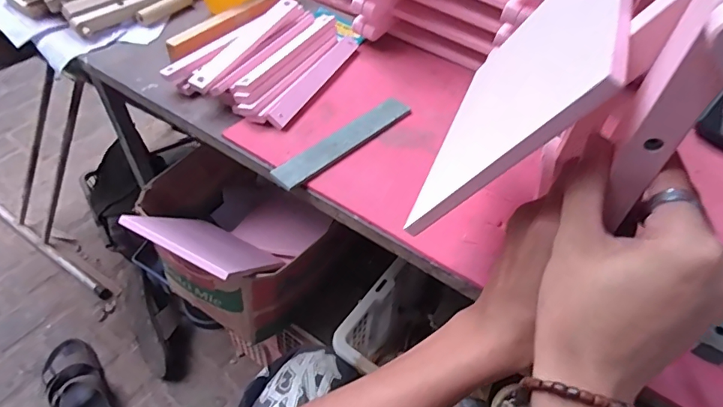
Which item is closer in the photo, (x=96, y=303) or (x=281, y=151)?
(x=281, y=151)

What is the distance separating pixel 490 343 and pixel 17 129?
1637 mm

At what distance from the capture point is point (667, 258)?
19.9cm

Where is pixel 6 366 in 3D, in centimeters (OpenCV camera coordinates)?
(-77.1, 35.3, 98.6)

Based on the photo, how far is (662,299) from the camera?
7.89 inches

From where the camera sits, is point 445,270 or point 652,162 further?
point 445,270

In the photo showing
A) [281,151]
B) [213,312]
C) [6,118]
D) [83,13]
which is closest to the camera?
[281,151]

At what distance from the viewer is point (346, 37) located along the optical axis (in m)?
0.576

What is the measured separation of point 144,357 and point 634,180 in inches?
40.26

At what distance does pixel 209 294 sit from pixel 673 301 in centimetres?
61.2

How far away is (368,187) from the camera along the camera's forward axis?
0.446m

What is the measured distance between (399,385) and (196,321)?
900 millimetres

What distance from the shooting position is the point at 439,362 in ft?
0.937

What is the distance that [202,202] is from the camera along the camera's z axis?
0.768 metres

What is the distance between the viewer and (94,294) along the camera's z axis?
43.59 inches

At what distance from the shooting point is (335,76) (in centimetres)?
54.2

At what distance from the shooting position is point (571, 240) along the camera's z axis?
233 mm

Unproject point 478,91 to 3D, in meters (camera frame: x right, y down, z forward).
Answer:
(0.103, -0.098, 0.412)

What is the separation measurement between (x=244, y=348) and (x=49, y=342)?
431mm

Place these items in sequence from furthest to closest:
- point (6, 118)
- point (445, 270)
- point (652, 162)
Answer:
point (6, 118), point (445, 270), point (652, 162)

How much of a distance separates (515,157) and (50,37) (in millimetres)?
596

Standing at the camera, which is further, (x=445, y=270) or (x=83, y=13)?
(x=83, y=13)

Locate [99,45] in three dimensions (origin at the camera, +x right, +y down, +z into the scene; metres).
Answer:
(-0.323, -0.195, 0.567)
